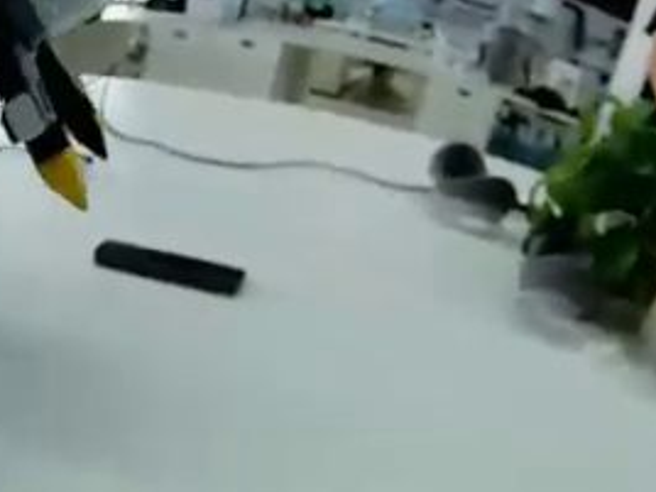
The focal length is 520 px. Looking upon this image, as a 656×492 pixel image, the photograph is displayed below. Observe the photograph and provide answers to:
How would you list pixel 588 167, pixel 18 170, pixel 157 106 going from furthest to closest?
pixel 157 106 → pixel 18 170 → pixel 588 167

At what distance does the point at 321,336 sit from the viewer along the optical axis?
0.431 metres

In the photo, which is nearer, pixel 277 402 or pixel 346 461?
pixel 346 461

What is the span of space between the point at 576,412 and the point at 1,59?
531mm

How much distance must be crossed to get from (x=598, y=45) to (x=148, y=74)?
4171 millimetres

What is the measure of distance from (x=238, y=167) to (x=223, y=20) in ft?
7.563

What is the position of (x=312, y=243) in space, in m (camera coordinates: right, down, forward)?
(-0.018, -0.003, 0.578)

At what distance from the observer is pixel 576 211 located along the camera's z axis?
57.6cm

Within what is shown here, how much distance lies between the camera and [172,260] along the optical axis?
47.6 centimetres

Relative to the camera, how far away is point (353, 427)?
34.5cm

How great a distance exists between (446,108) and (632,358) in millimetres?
2306

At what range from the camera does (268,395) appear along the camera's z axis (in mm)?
358

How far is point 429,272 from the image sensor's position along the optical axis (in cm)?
57.2

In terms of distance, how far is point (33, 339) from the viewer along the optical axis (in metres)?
0.353

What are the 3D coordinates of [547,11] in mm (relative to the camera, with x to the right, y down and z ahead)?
(2093, -2398, 4418)

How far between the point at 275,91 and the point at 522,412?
2.525 meters

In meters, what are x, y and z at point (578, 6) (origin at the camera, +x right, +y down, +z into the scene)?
(2.414, -2.481, 4.324)

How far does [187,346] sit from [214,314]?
1.90 inches

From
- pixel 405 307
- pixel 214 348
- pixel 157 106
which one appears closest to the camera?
pixel 214 348

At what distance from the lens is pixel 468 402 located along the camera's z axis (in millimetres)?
391

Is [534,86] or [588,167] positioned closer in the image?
[588,167]

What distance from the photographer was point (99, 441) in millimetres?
287

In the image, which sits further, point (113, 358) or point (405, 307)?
point (405, 307)
